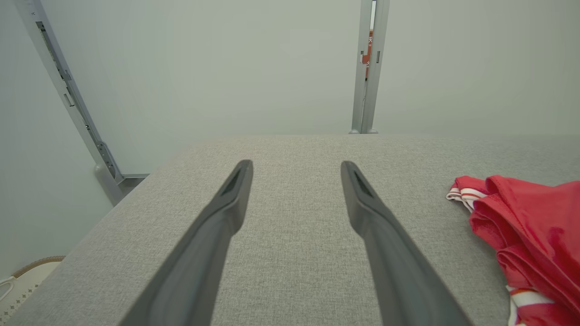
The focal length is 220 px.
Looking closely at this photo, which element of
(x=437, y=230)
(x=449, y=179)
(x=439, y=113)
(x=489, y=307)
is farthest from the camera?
(x=439, y=113)

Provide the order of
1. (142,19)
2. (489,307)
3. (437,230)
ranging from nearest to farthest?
(489,307) < (437,230) < (142,19)

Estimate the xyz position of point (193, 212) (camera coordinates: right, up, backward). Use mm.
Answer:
(-128, -74, -293)

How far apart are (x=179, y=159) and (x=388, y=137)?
1.380ft

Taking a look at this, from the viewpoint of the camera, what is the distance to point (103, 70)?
2.375 ft

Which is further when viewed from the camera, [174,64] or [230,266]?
[174,64]

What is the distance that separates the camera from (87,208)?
0.630m

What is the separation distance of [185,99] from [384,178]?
714mm

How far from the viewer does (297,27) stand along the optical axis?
0.656m

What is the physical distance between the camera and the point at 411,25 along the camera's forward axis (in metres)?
0.638

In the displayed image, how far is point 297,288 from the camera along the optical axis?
20.1 cm

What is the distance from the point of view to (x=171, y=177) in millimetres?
381

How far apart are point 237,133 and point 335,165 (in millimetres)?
556

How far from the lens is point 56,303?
0.653 feet

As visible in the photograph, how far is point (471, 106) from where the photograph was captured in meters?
0.745

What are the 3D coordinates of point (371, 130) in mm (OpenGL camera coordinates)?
(298, 97, -815)

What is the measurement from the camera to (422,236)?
0.234m

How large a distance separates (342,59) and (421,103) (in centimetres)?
31.5

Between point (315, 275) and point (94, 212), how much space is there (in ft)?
2.517

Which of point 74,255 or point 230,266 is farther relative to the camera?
point 74,255

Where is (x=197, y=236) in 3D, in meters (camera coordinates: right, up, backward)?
(-0.028, -0.024, -0.067)

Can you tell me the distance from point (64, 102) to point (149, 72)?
0.821ft

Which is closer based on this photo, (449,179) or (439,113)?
(449,179)
